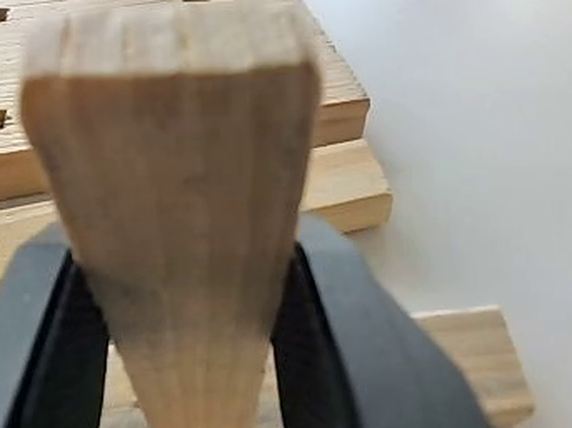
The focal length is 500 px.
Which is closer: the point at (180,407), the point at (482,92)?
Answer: the point at (180,407)
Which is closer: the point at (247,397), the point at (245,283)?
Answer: the point at (245,283)
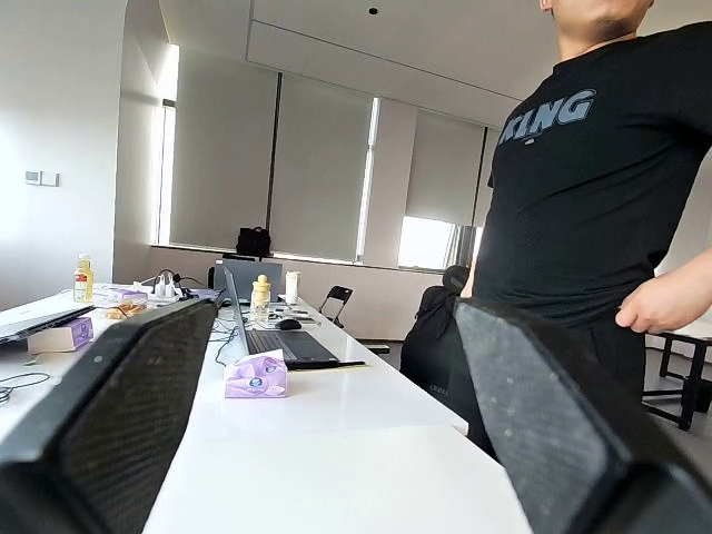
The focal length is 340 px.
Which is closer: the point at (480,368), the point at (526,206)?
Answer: the point at (480,368)
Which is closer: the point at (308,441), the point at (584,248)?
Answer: the point at (308,441)
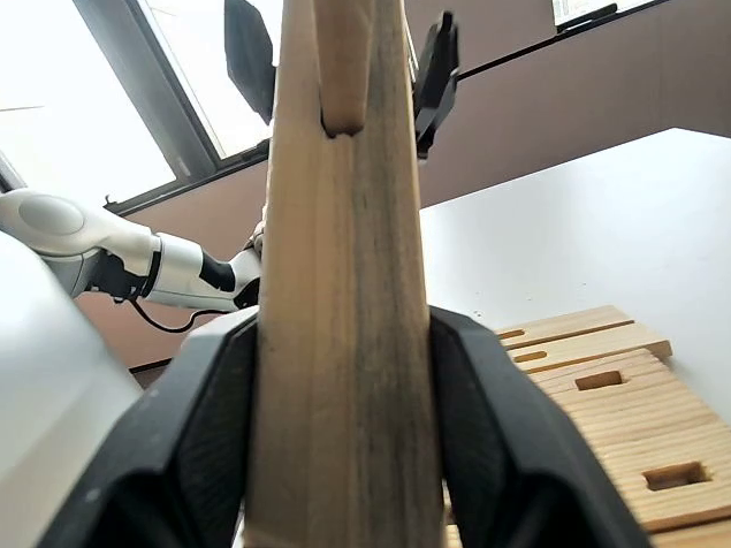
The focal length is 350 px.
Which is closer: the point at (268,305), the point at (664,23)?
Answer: the point at (268,305)
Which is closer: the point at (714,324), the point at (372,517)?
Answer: the point at (372,517)
